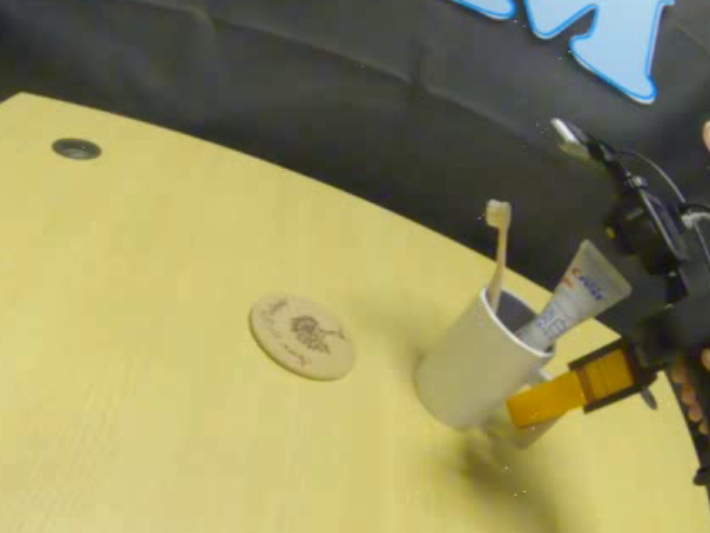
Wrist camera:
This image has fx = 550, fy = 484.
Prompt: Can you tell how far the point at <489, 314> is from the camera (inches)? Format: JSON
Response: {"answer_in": 16.8}

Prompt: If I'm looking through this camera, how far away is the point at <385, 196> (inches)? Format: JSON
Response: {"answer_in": 33.0}

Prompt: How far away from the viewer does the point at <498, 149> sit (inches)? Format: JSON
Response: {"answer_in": 30.8}

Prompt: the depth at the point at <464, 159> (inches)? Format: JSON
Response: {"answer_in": 31.4}

